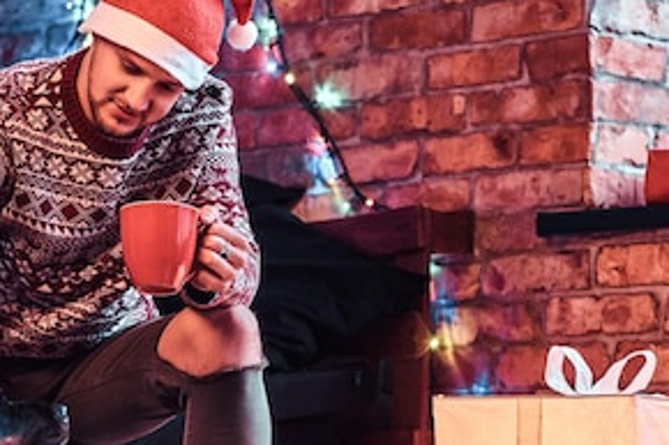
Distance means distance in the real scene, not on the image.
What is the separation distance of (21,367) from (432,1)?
1197 millimetres

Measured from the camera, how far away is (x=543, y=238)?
4.43m

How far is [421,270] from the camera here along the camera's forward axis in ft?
14.9

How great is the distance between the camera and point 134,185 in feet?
12.2

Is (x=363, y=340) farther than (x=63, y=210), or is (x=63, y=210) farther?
(x=363, y=340)

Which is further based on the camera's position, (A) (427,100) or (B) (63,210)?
(A) (427,100)

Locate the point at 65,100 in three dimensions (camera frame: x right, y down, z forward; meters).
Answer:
(-0.38, -0.17, 3.65)

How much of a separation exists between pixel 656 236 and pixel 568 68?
326 mm

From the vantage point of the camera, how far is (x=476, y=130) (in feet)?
14.9

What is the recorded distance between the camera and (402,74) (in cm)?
465

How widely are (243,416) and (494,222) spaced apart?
105cm

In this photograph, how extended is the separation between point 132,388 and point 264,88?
132cm

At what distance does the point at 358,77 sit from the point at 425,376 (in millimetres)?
580

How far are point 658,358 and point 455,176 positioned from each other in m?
0.51

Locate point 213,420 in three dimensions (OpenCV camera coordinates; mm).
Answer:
(-168, 274, 3571)

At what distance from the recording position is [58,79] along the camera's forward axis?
3.67 m

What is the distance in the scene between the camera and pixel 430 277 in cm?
456

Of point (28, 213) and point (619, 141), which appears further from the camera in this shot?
point (619, 141)

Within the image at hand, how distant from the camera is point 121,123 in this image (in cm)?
361

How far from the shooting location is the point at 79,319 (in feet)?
12.4

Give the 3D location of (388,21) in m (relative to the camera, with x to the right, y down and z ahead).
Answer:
(0.10, -0.36, 4.68)
